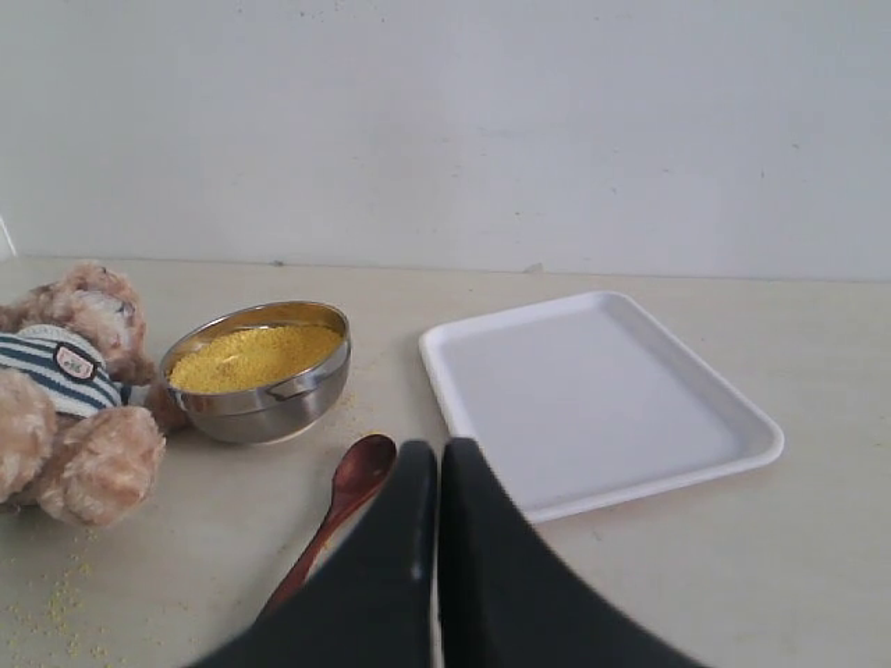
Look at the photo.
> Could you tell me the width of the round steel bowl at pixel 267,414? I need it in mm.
125
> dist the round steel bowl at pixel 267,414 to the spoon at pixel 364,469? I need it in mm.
75
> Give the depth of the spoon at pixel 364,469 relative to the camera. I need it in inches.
18.0
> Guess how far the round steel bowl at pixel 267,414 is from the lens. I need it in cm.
46.2
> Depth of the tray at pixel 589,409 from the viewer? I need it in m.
0.492
